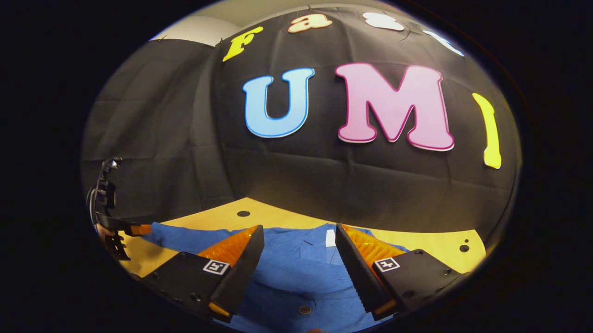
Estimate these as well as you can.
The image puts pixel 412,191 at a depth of 33 cm.
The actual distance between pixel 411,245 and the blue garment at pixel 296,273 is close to 34 cm.
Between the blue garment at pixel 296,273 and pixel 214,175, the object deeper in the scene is pixel 214,175.
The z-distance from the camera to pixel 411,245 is 28 cm.
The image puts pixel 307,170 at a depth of 49 cm.
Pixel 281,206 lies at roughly 59 cm from the camera.
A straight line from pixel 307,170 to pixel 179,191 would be 72 cm long.
